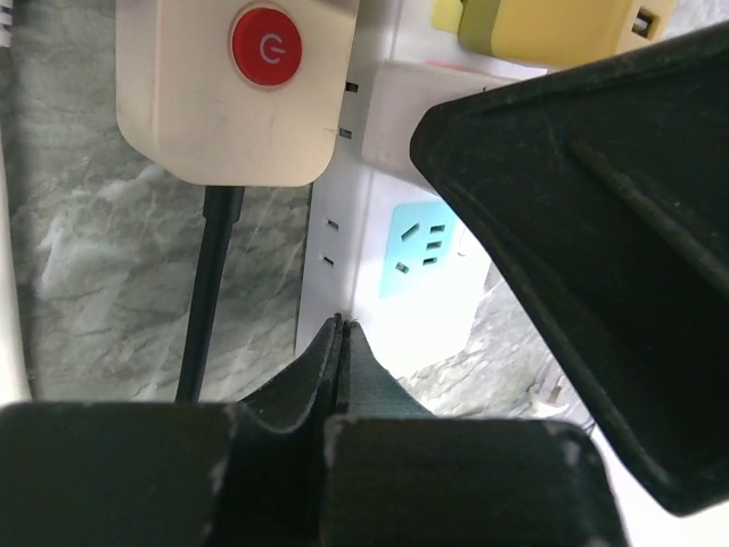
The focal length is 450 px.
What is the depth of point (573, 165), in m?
0.071
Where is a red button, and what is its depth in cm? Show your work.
Position in the image: (267, 47)
Endpoints: (232, 47), (301, 47)
Span in pixels = 301 - 232 = 69 px
Actual span ≈ 1.5 cm
Distance = focal length * actual span / span in pixels = 450 * 1.5 / 69 = 9.8 cm
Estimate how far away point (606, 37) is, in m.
0.095
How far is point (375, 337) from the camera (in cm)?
16.0
